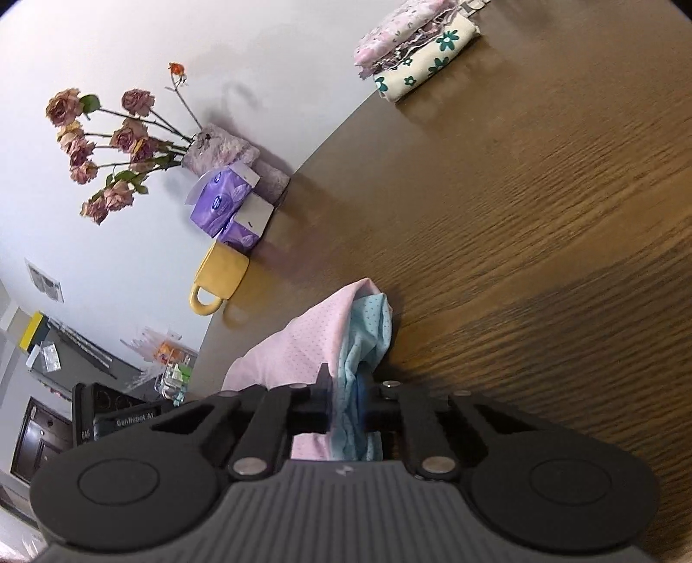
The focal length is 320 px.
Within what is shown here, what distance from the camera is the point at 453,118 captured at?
241mm

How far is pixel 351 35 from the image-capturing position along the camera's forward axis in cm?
47.6

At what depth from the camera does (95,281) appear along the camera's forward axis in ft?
4.34

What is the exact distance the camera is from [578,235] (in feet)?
0.35

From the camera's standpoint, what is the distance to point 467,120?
0.22 metres

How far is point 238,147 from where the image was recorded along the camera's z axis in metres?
0.63

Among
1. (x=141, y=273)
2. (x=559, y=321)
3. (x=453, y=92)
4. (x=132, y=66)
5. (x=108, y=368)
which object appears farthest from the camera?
(x=108, y=368)

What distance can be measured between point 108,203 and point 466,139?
2.269ft

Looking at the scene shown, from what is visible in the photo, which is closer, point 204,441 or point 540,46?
point 204,441

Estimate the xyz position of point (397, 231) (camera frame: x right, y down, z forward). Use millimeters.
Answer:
(36, -44, 224)

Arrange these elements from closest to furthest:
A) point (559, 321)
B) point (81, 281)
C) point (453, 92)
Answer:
1. point (559, 321)
2. point (453, 92)
3. point (81, 281)

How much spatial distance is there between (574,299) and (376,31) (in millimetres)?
431

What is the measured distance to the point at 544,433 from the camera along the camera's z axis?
60 mm

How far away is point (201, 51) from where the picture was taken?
20.07 inches

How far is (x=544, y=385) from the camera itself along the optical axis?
0.10m

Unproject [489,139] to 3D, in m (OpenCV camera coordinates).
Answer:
(0.098, -0.105, 0.187)

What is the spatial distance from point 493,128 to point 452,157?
3.9cm

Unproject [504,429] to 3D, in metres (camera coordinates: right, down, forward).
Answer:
(0.041, 0.036, 0.072)

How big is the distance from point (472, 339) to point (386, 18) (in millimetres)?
454

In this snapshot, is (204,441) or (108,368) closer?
(204,441)

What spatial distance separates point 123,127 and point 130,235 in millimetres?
670

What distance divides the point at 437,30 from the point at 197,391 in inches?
25.15
